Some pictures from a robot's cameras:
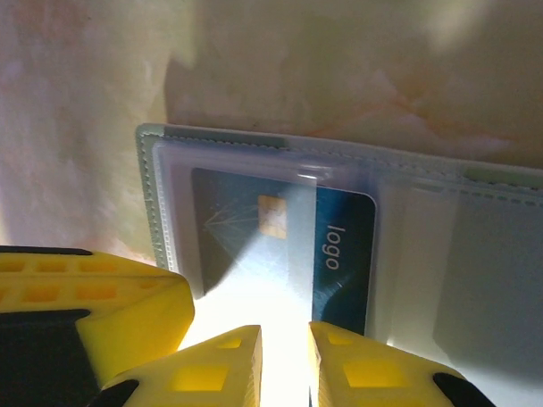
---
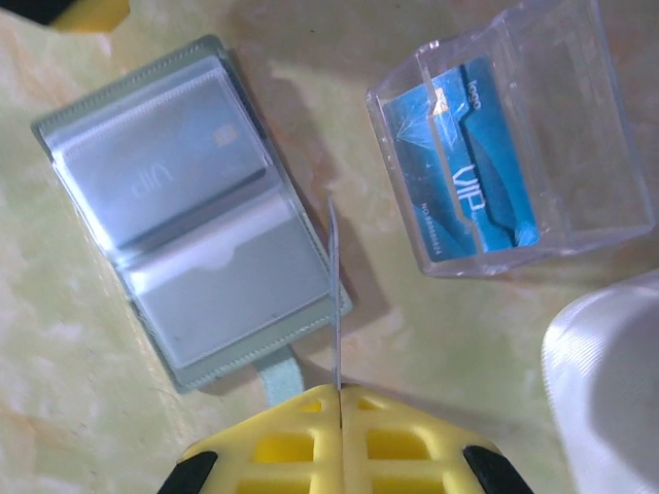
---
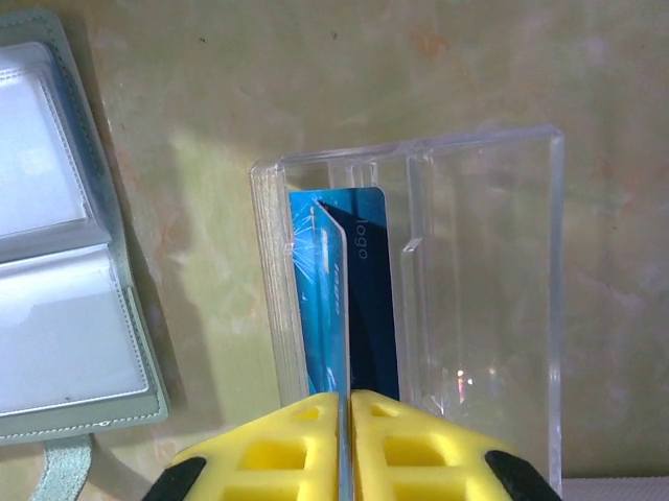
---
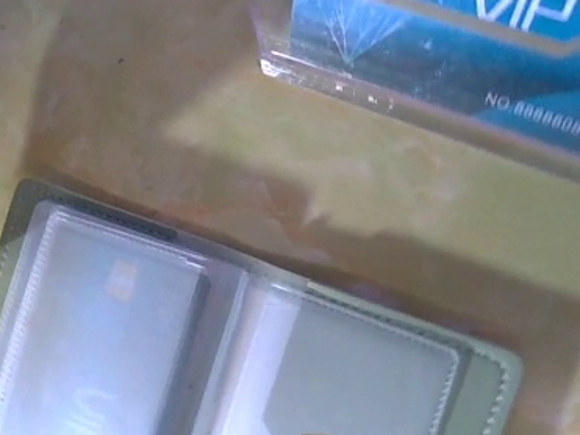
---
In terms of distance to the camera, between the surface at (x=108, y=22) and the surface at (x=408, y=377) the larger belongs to the surface at (x=108, y=22).
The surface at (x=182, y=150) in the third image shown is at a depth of 0.15 meters.
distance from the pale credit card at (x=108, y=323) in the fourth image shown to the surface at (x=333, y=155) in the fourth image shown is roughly 0.08 meters
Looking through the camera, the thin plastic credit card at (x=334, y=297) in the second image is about 0.21 meters away.
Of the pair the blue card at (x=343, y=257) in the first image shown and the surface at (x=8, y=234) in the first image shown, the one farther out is the surface at (x=8, y=234) in the first image shown.
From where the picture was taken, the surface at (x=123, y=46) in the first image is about 0.12 meters away.
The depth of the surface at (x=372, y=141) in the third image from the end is 0.21 meters.
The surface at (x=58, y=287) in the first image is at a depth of 0.09 meters.
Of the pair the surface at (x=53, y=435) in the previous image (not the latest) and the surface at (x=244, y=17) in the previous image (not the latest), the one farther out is the surface at (x=53, y=435) in the previous image (not the latest).
